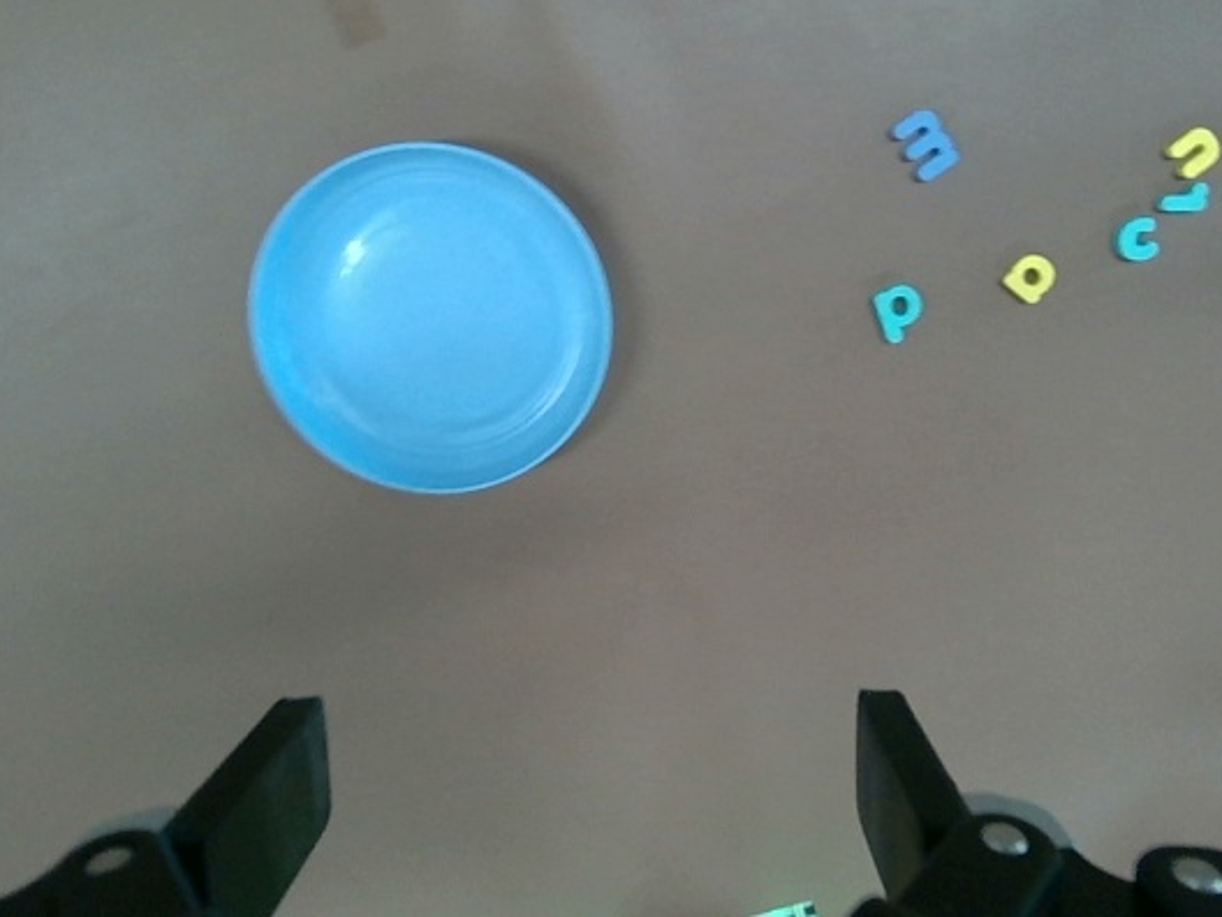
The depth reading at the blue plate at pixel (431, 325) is 20.2 inches.
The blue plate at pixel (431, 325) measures 7.8 inches across.
